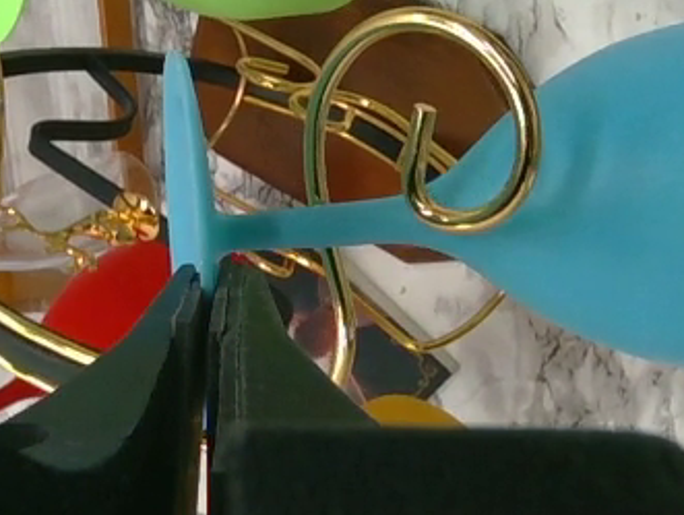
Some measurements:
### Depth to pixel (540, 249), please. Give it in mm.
166

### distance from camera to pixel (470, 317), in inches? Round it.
19

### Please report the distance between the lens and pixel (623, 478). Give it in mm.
35

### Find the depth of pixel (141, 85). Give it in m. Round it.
0.53

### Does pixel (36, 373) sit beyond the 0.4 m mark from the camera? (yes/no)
No

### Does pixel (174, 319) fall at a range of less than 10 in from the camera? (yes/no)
Yes

